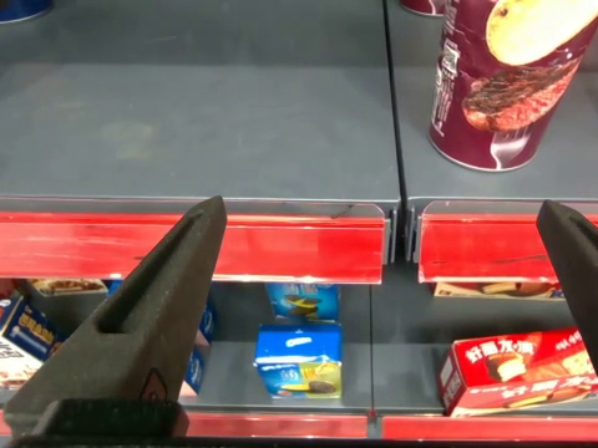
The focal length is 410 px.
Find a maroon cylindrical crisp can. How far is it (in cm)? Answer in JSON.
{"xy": [513, 41], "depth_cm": 17.5}
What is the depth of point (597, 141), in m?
0.25
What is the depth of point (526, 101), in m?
0.20
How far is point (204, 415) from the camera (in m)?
0.53
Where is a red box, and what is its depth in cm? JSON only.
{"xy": [511, 372], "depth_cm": 45.6}
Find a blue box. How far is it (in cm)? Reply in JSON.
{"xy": [298, 349], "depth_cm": 44.8}
